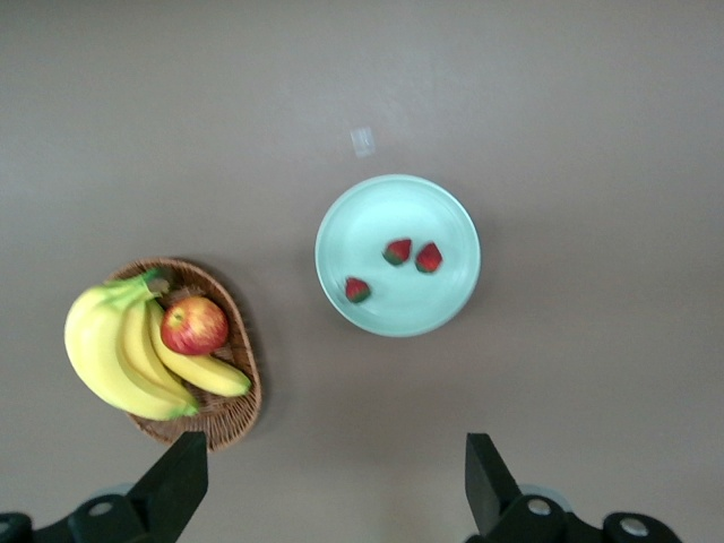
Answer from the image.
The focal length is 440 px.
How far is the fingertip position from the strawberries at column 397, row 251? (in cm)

approx. 37.7 cm

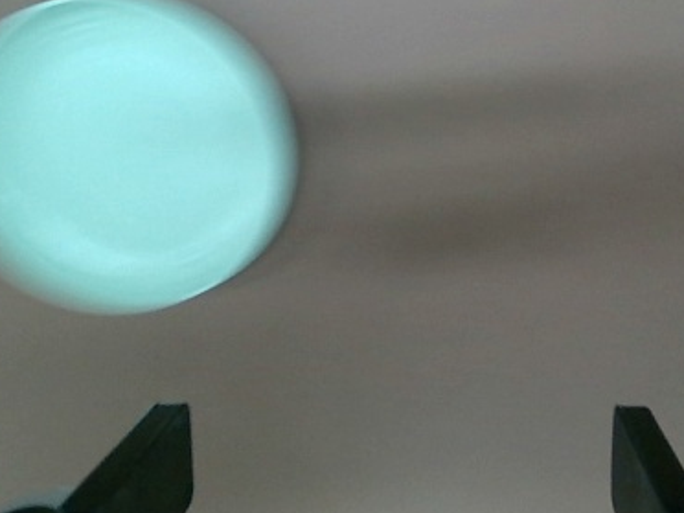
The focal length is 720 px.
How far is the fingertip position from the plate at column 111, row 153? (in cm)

approx. 35.9 cm

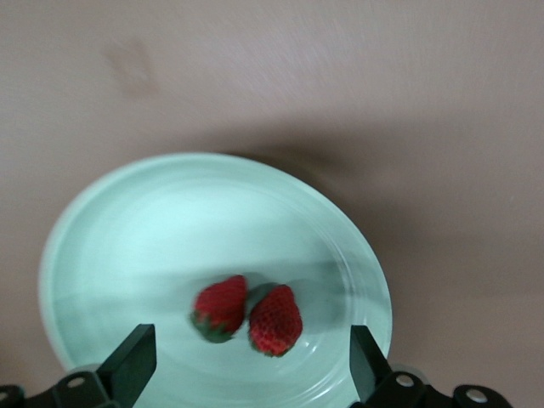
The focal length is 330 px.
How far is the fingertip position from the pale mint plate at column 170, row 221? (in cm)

approx. 7.8 cm

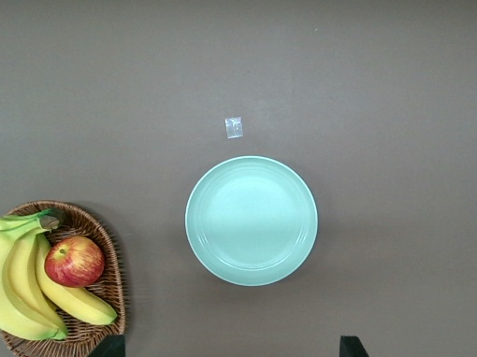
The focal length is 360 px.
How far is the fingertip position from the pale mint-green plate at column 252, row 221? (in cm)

approx. 39.9 cm

